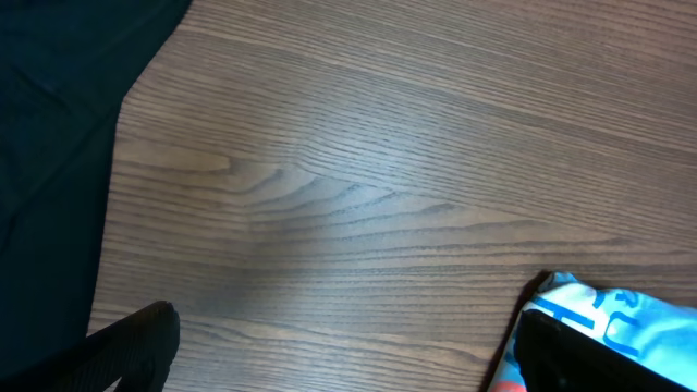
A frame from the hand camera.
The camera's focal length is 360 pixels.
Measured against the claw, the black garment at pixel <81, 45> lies left.
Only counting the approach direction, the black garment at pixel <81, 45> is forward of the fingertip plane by 190mm.
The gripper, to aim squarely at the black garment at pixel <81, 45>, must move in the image up.
